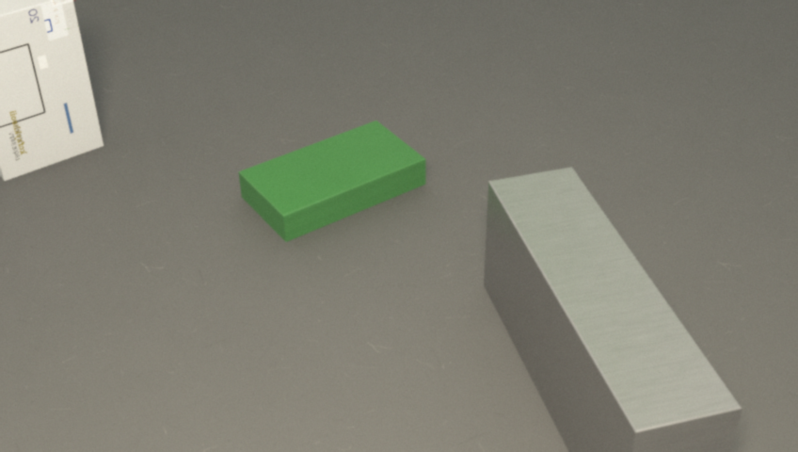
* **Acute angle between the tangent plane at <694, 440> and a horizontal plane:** 90°
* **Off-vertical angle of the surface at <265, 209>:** 0°
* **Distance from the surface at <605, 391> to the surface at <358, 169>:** 31 cm
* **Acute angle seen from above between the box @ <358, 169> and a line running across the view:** 35°
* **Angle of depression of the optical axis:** 38°
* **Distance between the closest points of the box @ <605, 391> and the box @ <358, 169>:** 12 cm
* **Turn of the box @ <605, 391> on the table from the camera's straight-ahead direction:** 15°
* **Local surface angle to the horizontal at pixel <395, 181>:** 90°
